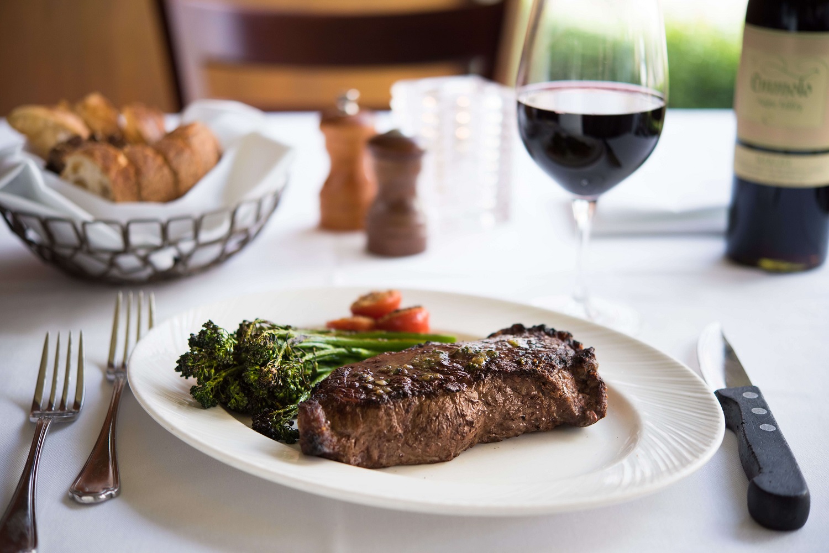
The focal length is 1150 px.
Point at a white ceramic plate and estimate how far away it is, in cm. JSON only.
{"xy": [481, 475], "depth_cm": 56.7}
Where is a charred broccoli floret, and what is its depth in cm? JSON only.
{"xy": [275, 367], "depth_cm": 60.9}
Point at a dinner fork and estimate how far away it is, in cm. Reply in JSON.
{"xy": [104, 449], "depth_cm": 58.8}
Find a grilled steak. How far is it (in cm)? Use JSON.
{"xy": [452, 399], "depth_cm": 57.6}
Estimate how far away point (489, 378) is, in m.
0.591
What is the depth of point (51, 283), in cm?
81.4
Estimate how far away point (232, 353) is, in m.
0.619
